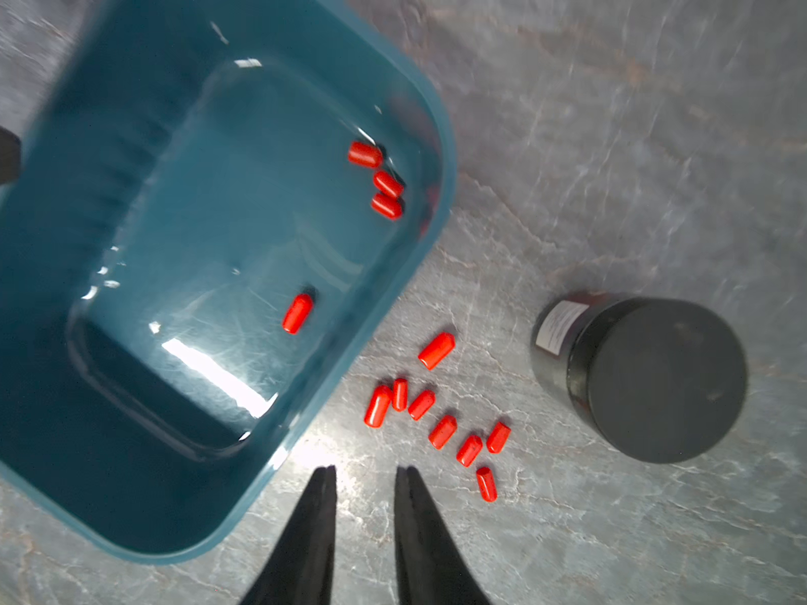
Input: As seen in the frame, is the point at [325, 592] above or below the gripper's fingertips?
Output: below
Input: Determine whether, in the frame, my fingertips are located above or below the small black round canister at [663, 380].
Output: below
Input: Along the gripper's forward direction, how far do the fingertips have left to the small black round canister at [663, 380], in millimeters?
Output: 56 mm
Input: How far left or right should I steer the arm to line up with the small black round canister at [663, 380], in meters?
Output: 0.131 m to the right
